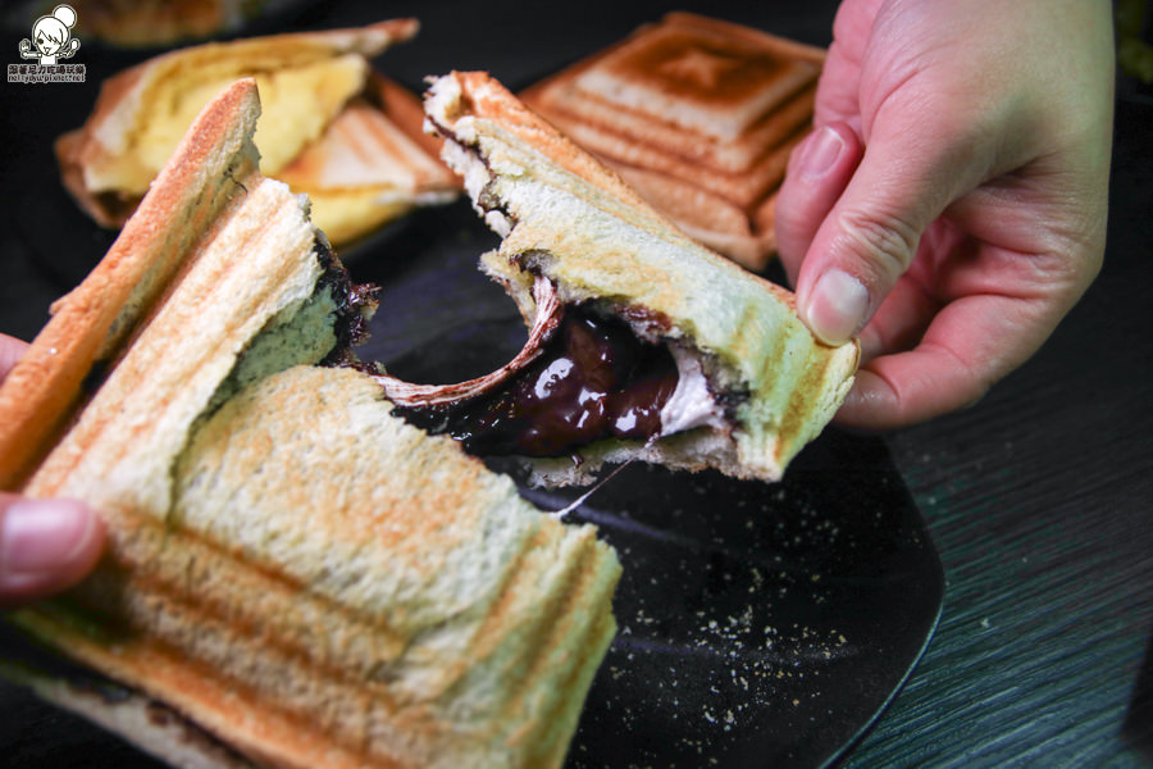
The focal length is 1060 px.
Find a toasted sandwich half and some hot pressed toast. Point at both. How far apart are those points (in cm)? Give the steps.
Toasted sandwich half: pixel (616, 318), depth: about 20.8 cm
Hot pressed toast: pixel (693, 123), depth: about 35.4 cm
Offset in the image plane: about 8.1 cm
Depth offset = 35.4 - 20.8 = 14.6 cm
Straight-line distance = sqrt(offset in the image plane^2 + depth offset^2) = sqrt(8.1^2 + 14.6^2) = 16.7 cm
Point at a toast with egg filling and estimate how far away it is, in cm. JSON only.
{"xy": [295, 127], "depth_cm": 35.3}
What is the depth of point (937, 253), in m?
0.29
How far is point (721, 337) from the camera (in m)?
0.19
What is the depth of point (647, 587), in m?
0.25
